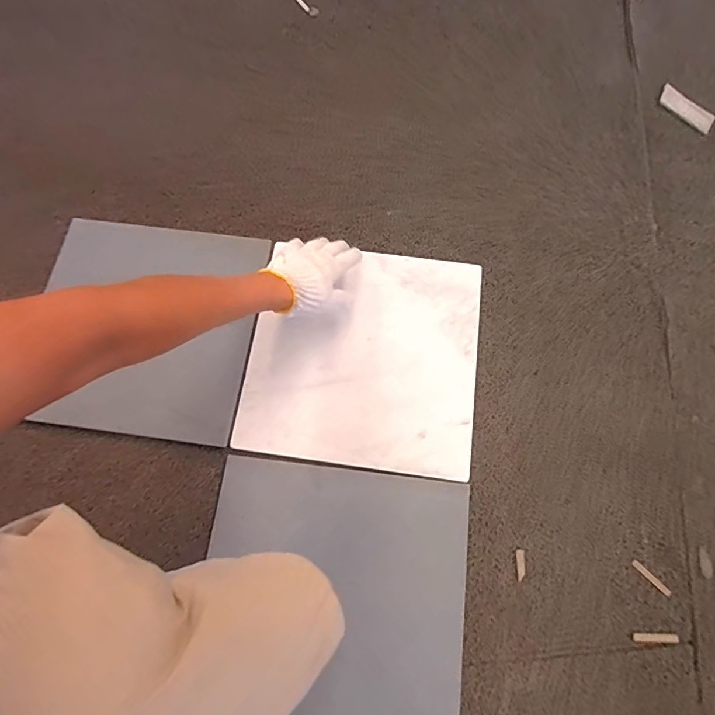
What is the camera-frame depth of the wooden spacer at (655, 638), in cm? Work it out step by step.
Edges: (632, 638), (679, 639)
True span across the line of sight ≈ 5.3 cm
Span in pixels = sqrt((679 - 632)^2 + (639 - 638)^2) = 47 px
Focal length ≈ 430 px
Depth = focal length * true span / span in pixels = 430 * 5.3 / 47 = 48.5 cm
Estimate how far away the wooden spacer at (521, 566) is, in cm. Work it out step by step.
Edges: (518, 549), (521, 582)
True span across the line of sight ≈ 4.0 cm
Span in pixels = sqrt((521 - 518)^2 + (582 - 549)^2) = 33 px
Depth = focal length * true span / span in pixels = 430 * 4.0 / 33 = 52.1 cm
